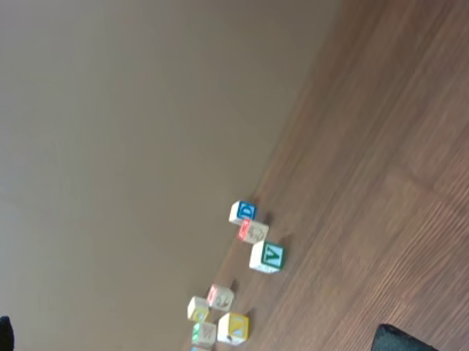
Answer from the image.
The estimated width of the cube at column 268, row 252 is 4 centimetres.
